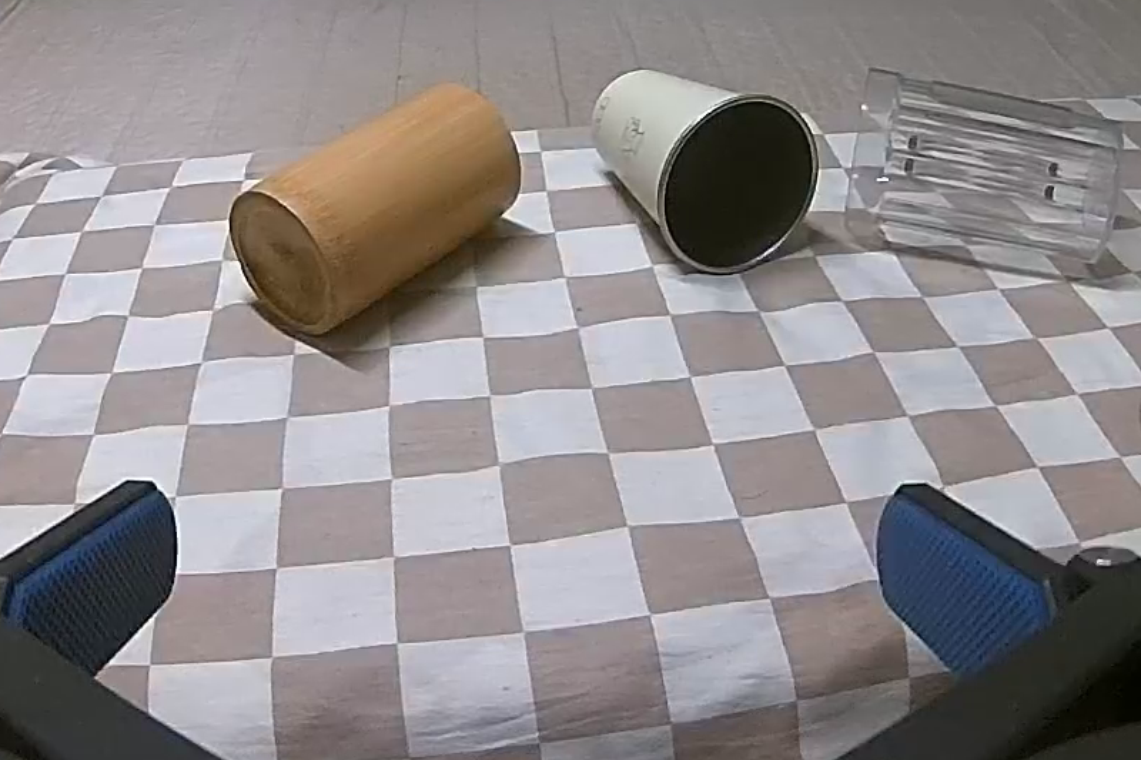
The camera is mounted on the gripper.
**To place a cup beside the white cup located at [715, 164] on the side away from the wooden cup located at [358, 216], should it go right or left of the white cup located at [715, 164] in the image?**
Right

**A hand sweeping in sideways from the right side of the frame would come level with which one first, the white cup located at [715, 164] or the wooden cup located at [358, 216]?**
The white cup

